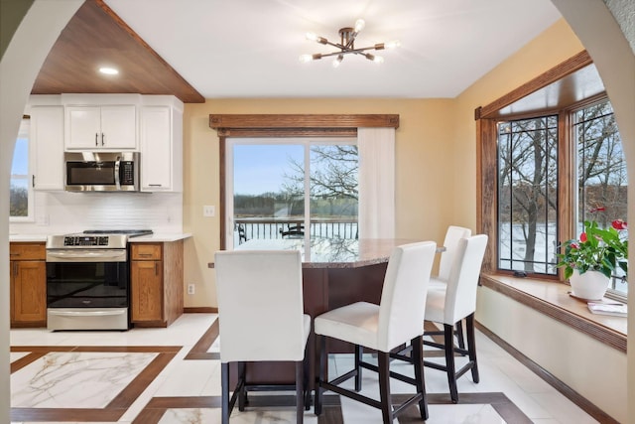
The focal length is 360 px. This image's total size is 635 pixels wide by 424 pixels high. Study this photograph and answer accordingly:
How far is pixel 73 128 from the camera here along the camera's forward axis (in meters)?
3.64

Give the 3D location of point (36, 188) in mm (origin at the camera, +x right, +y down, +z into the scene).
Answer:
(-2914, -247, 3707)

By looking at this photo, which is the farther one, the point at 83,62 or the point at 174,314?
the point at 174,314

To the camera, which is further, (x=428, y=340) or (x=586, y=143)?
(x=428, y=340)

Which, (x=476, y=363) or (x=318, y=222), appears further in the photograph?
(x=318, y=222)

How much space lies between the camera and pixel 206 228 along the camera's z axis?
409 cm

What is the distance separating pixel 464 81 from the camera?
3543 millimetres

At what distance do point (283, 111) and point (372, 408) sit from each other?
10.2 ft

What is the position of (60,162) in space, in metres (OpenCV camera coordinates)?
(-2.66, -0.51, 3.70)

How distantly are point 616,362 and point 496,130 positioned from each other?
218 cm

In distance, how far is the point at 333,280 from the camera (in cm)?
245

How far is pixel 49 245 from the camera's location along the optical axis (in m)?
3.42

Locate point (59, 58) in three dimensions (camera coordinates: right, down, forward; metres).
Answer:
(-1.96, -1.17, 2.71)

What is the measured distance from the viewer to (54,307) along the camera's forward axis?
3.43 meters

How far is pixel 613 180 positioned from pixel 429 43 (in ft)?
5.31

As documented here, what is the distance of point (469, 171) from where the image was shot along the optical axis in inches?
145

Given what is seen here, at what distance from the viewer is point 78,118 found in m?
3.64

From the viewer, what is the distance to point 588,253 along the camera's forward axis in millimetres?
2330

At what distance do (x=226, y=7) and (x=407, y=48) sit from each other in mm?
1380

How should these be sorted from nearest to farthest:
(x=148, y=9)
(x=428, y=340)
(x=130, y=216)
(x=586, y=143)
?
1. (x=148, y=9)
2. (x=586, y=143)
3. (x=428, y=340)
4. (x=130, y=216)

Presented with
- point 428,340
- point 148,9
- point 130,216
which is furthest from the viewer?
point 130,216

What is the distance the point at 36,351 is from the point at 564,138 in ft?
15.4

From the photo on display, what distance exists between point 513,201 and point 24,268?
470 cm
